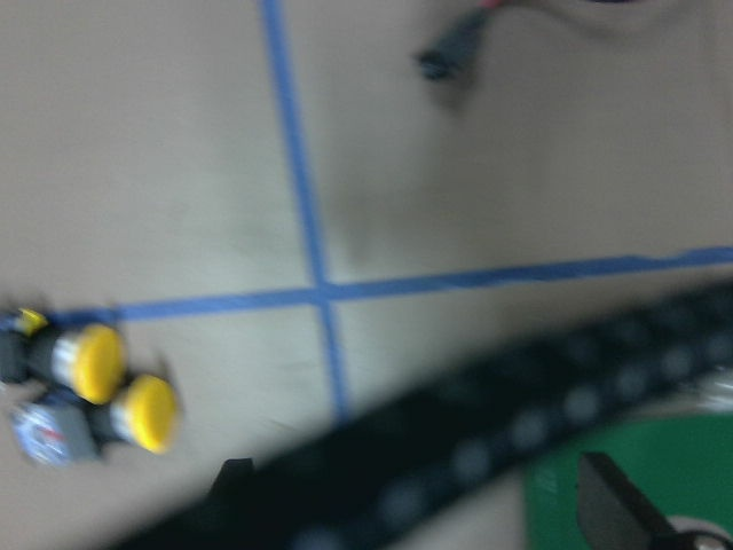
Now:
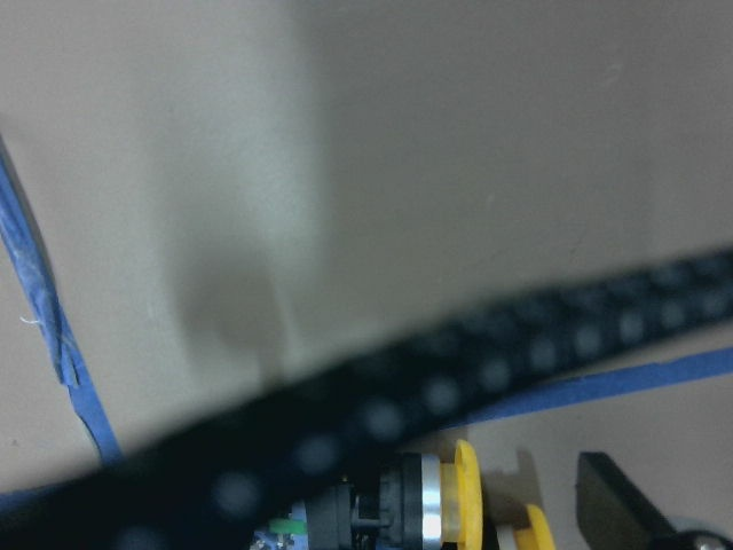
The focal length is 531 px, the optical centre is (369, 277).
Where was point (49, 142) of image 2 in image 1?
out of view
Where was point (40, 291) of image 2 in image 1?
out of view
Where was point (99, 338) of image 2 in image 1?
out of view
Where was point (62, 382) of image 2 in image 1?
out of view
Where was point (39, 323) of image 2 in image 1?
out of view
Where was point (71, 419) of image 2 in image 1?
out of view
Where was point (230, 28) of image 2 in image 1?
out of view
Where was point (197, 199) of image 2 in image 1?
out of view
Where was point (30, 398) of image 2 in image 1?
out of view
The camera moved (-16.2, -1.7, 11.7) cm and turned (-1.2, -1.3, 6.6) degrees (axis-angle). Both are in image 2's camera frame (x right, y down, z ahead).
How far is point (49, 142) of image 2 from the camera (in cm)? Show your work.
In image 1: out of view, so can't triangulate
Estimated depth: about 16.3 cm
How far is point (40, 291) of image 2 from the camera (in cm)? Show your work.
In image 1: out of view, so can't triangulate
Estimated depth: about 17.6 cm
